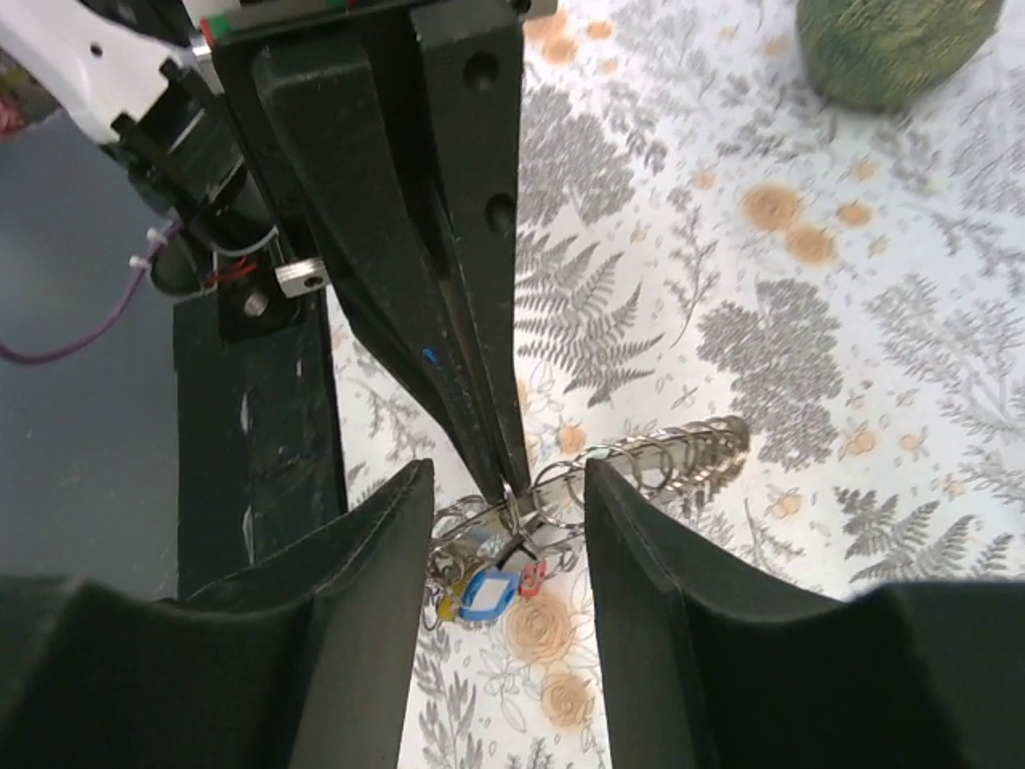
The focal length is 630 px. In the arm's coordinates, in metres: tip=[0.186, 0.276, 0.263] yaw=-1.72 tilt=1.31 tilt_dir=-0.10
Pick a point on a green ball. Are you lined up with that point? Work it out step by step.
Green ball: at (873, 52)
Where the gripper would land if lowered straight down: (540, 524)
Offset right in the picture ≈ 0.200 m
Offset up in the picture ≈ 0.314 m
Picture right, in the arm's axes = (cos(yaw), sin(yaw)) = (cos(-1.72), sin(-1.72)) = (-0.149, -0.989)
Picture up, in the arm's axes = (-sin(yaw), cos(yaw)) = (0.989, -0.149)
Move = offset right · picture right + offset up · picture up = 0.200 · (-0.149, -0.989) + 0.314 · (0.989, -0.149) = (0.281, -0.245) m
Target = tip + move = (0.186, 0.276) + (0.281, -0.245) = (0.467, 0.031) m
Distance to move = √(0.281² + (-0.245)²) = 0.373 m
Lined up (within 0.02 m)? 0.373 ≥ 0.02, so no
